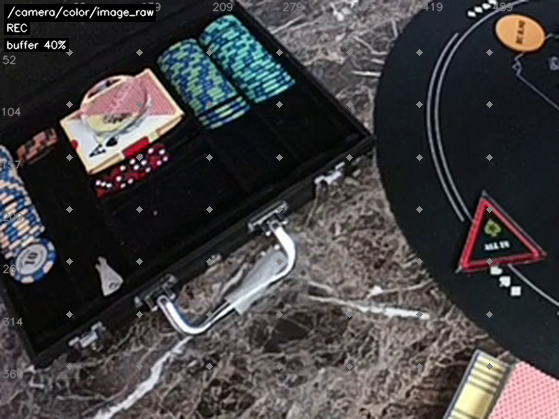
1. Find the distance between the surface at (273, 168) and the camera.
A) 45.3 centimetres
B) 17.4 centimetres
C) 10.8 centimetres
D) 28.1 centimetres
A)
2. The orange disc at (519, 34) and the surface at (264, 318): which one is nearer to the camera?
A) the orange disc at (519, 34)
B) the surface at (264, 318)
B)
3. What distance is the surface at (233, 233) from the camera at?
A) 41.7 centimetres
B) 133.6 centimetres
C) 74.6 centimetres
A)
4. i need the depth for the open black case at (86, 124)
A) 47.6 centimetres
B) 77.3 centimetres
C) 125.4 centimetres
A)
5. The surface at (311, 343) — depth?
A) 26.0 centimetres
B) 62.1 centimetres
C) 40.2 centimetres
C)
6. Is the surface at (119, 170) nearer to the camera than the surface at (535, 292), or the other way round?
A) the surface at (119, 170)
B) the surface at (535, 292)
B)
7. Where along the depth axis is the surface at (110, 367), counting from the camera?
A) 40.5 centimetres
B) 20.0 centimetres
A)
